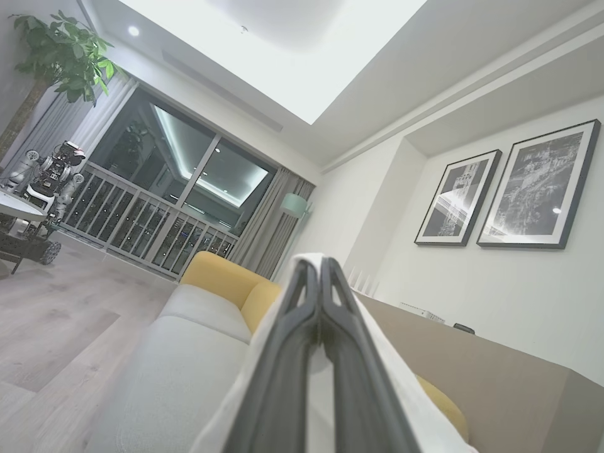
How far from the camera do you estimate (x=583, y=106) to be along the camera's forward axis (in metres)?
1.41

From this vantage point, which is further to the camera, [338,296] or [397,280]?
[397,280]

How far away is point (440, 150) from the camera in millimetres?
2299

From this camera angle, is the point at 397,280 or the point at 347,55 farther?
the point at 347,55

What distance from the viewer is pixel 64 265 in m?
2.78

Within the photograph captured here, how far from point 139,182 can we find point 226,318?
2690 mm

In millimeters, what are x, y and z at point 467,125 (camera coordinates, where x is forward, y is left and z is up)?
(1964, -1079, 660)

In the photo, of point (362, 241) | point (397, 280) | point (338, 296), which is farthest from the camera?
point (362, 241)

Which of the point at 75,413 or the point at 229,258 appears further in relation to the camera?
the point at 229,258

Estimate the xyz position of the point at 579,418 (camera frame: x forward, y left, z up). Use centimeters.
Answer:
(72.2, -73.2, -50.8)

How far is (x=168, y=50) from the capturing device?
3.55 meters

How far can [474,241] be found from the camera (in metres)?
1.60

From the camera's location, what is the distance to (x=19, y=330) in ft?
4.68

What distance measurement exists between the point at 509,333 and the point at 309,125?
298.0cm

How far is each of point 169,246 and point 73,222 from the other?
1.12 m

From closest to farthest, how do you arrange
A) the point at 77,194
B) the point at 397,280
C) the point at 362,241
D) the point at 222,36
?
the point at 397,280 → the point at 362,241 → the point at 222,36 → the point at 77,194

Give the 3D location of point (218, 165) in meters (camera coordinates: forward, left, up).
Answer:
(4.232, 1.125, 0.821)

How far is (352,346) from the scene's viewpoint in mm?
68

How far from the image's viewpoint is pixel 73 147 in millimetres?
2547

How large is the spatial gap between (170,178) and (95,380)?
3097mm

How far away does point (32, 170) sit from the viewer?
241.2 centimetres

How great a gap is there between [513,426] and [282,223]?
3.56 meters

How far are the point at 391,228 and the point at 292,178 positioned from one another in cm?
223.1
